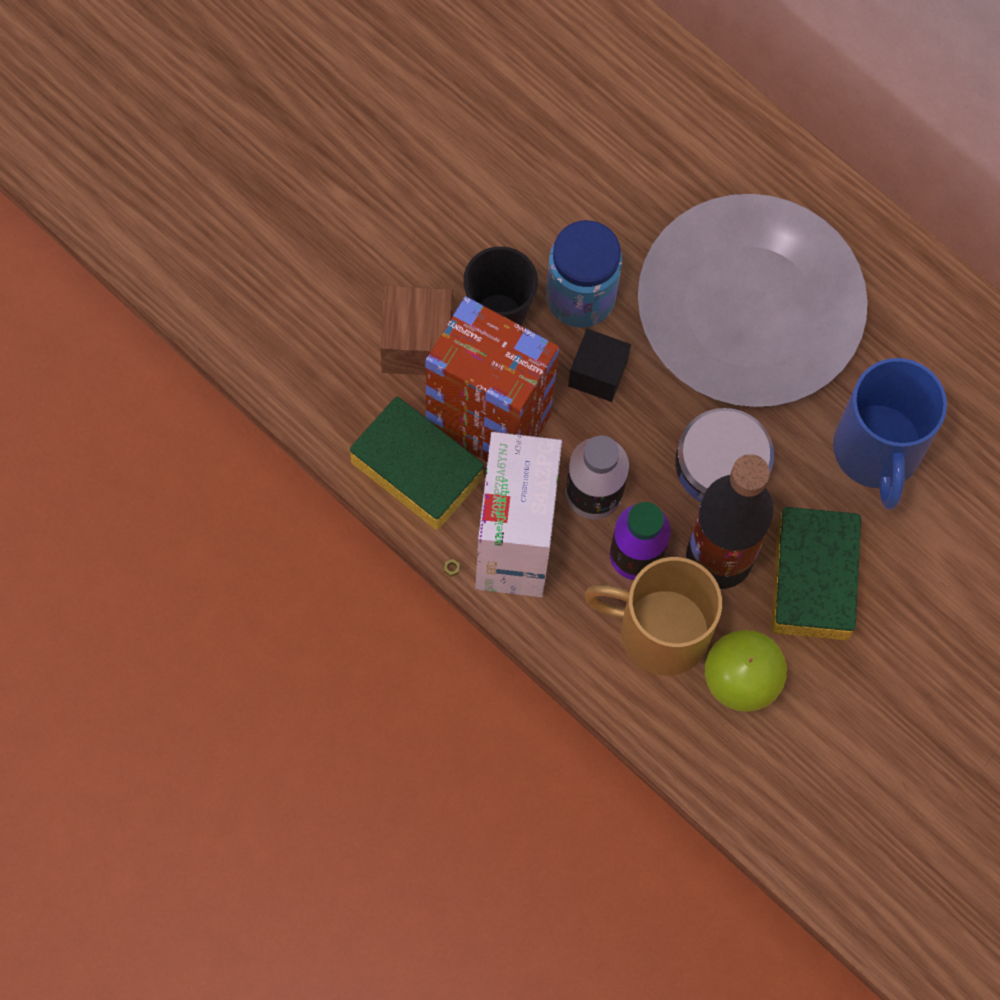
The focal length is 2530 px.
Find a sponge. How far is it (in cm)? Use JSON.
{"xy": [417, 462], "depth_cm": 221.7}
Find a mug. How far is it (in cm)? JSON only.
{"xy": [894, 416], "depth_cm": 227.7}
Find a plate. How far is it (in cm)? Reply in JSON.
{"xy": [752, 300], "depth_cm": 230.8}
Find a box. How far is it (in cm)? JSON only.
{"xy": [489, 378], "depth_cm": 209.9}
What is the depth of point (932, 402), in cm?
220.1
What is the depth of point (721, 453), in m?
2.228
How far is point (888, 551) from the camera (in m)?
2.241
